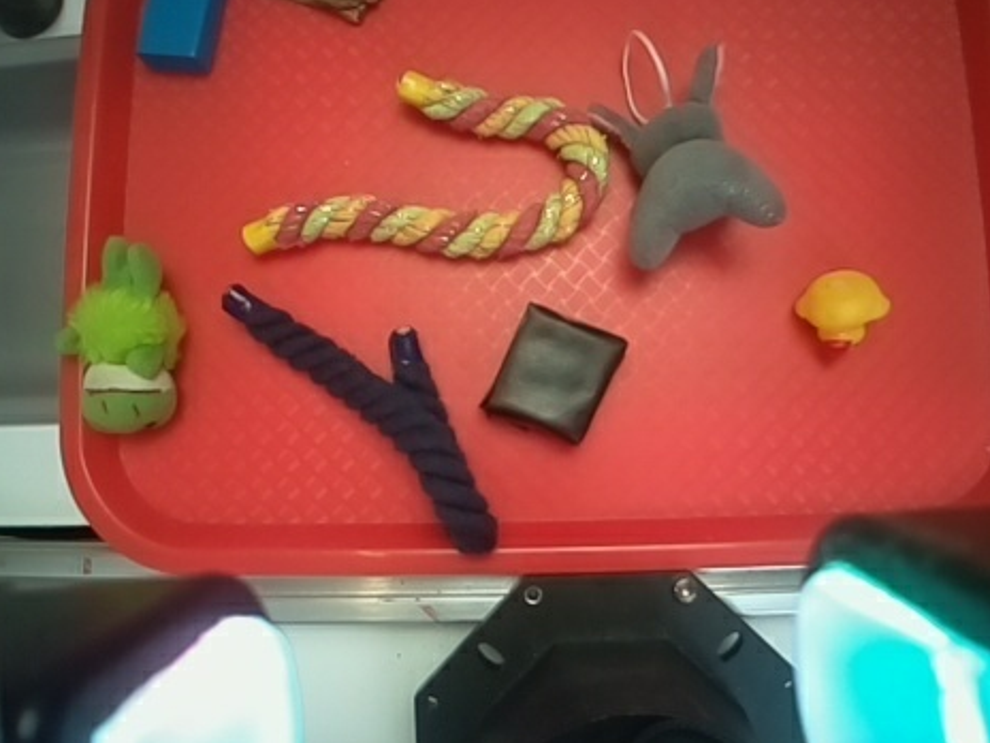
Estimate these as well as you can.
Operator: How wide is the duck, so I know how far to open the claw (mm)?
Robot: 34mm
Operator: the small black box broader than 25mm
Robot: yep
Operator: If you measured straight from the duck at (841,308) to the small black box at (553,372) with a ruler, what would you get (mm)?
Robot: 124mm
